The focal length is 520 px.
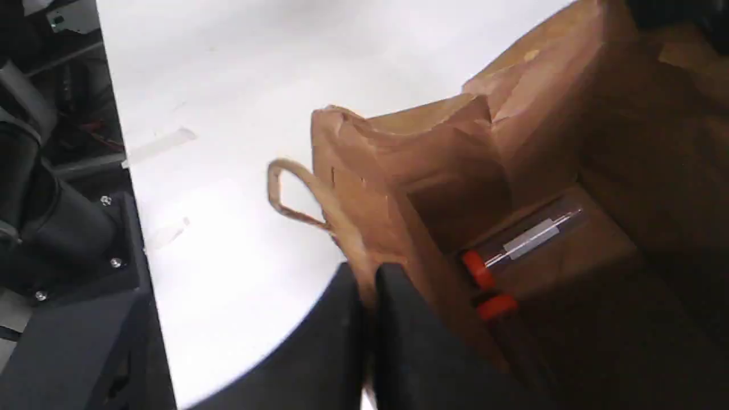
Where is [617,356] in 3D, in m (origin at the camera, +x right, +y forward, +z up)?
(0.163, 0.345, -0.118)

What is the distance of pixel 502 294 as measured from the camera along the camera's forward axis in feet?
1.251

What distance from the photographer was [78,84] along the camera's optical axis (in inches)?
71.59

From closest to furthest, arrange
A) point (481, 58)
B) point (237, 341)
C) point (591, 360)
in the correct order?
point (591, 360) → point (237, 341) → point (481, 58)

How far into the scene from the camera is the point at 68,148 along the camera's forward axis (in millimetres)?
1658

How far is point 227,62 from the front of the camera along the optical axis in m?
0.629

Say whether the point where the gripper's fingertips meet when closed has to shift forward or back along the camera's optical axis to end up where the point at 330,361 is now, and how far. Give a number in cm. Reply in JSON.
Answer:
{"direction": "back", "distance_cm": 4.6}

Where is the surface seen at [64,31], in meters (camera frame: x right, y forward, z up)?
(-1.095, 1.881, 0.527)

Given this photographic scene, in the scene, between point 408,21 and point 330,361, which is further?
point 408,21

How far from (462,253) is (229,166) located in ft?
0.912

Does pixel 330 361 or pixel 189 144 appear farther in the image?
pixel 189 144

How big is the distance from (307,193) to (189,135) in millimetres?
163

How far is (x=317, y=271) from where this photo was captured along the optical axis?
0.475 meters

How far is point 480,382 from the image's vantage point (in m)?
0.068

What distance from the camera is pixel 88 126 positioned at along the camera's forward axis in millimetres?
1709

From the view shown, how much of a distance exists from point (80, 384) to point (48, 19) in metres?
1.773

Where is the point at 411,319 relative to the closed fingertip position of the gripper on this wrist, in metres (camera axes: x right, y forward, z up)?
(0.007, -0.032, 0.005)

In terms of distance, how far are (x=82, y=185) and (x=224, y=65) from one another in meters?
1.102

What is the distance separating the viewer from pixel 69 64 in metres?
1.870

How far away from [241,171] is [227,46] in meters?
0.188

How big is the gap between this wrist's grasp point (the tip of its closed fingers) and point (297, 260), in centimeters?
37.1

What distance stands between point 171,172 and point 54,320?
175mm

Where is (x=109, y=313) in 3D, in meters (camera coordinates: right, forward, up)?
(-0.231, 0.466, -0.121)

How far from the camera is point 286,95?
58.7 cm

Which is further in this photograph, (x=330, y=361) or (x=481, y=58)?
(x=481, y=58)

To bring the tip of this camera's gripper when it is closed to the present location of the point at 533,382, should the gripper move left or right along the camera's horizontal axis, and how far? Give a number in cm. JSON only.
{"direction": "right", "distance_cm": 10.9}

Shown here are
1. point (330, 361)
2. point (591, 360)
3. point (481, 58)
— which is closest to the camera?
point (330, 361)
